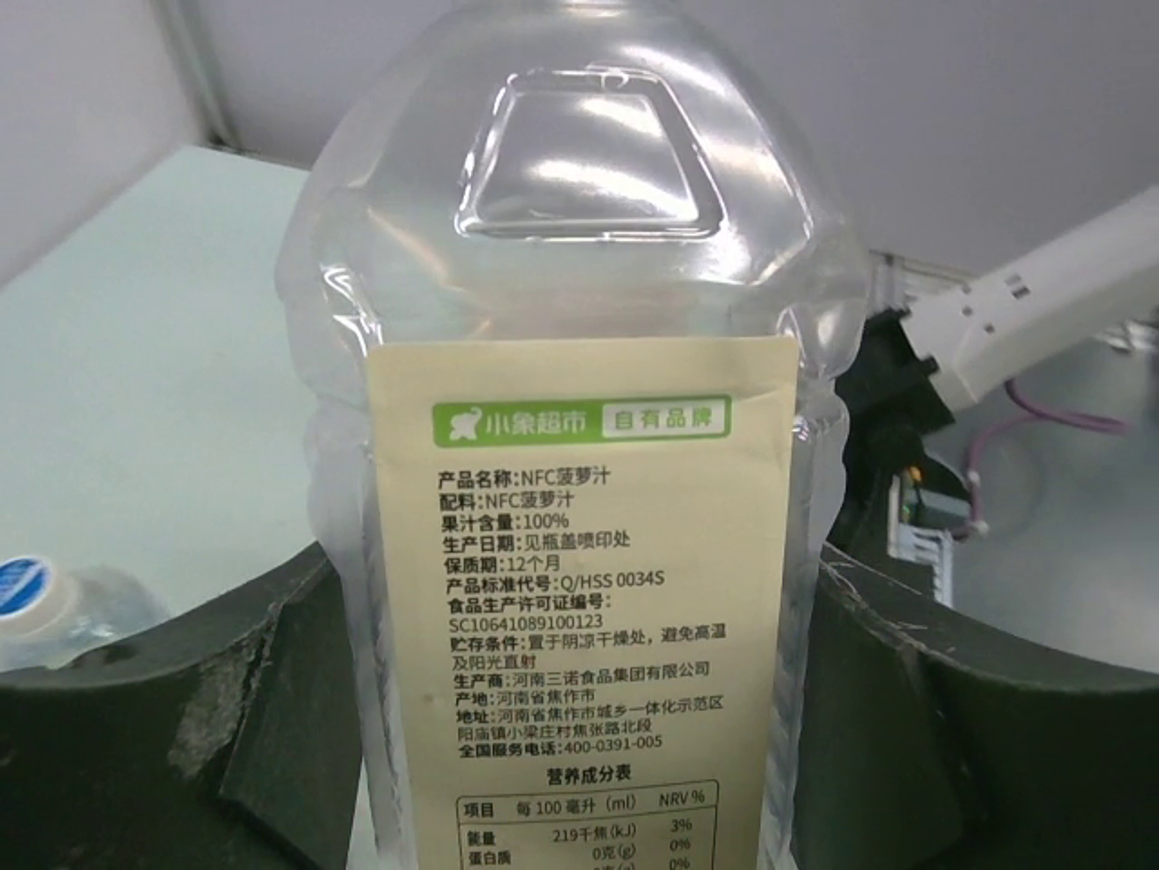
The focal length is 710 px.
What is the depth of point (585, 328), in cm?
8.9
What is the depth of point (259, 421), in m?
0.576
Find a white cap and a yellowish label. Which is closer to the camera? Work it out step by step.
White cap: at (38, 597), depth ≈ 27.7 cm
Yellowish label: at (585, 493), depth ≈ 8.9 cm
Comparison: 8.9 < 27.7
Closer to the camera: yellowish label
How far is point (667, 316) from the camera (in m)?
0.091
